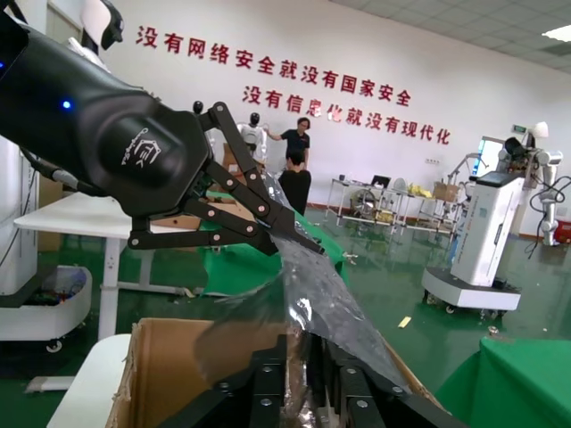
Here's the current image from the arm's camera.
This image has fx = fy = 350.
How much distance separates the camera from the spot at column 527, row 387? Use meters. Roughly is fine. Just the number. 0.62
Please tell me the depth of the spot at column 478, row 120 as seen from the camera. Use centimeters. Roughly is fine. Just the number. 599
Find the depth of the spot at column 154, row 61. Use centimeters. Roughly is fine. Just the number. 503
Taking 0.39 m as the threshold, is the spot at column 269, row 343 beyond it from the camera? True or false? false
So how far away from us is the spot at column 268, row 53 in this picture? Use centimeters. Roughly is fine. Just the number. 527
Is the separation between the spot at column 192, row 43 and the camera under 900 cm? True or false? true
